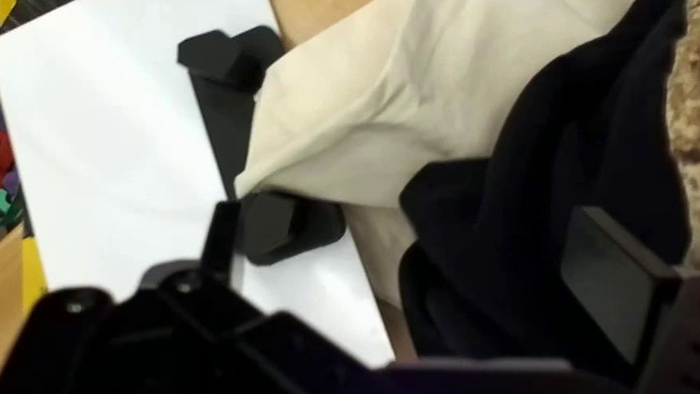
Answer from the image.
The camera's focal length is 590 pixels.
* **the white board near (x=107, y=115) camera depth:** 38.2 cm
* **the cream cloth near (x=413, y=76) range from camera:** 25.7 cm
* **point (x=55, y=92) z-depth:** 38.9 cm
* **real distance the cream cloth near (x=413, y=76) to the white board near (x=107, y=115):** 22.8 cm
